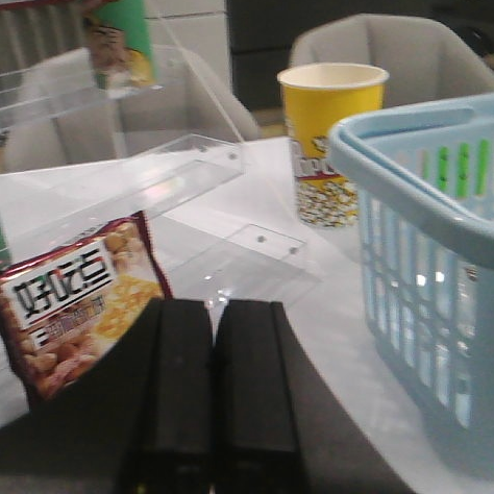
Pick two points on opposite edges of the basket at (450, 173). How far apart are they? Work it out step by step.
Physical span ≈ 26.3 cm
Opposite edges: (439, 101), (439, 451)
Span in the image = 451 − 101 = 350 px
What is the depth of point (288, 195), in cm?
73.2
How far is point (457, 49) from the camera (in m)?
1.09
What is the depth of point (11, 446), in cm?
6.4
